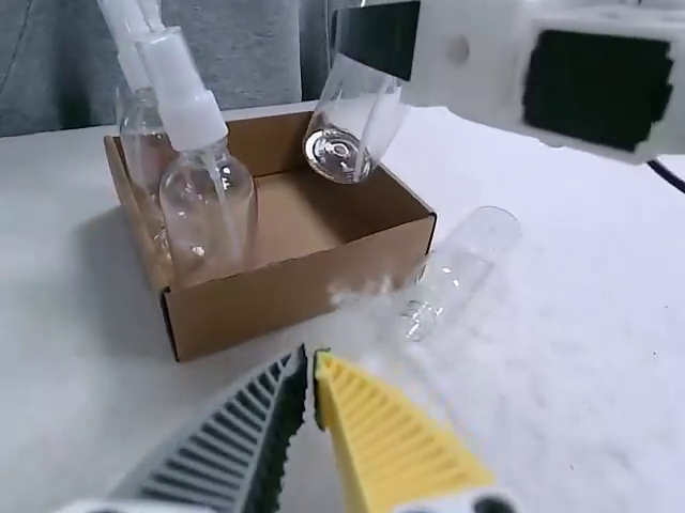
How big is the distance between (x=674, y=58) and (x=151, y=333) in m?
0.250

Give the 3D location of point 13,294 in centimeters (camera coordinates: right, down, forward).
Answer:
(-18.7, 2.1, 27.4)

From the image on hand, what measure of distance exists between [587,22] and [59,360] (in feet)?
0.856

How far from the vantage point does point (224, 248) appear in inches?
8.82

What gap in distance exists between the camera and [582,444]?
230 mm

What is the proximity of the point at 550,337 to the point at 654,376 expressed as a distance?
0.056 m

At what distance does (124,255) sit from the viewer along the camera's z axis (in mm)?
306

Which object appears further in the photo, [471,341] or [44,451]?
[471,341]

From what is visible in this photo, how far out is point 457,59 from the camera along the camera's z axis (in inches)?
5.54

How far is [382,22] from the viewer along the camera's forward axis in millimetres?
158

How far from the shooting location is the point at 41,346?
249 mm

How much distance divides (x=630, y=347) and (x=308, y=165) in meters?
0.262

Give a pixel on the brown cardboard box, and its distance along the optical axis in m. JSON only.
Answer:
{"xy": [290, 294], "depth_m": 0.258}

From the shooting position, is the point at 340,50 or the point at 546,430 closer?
the point at 340,50

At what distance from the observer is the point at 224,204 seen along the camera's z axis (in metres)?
0.208

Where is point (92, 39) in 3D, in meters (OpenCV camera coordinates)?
(-0.195, -0.169, 0.375)

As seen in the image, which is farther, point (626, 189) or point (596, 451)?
point (626, 189)

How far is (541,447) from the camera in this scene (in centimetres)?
22.7
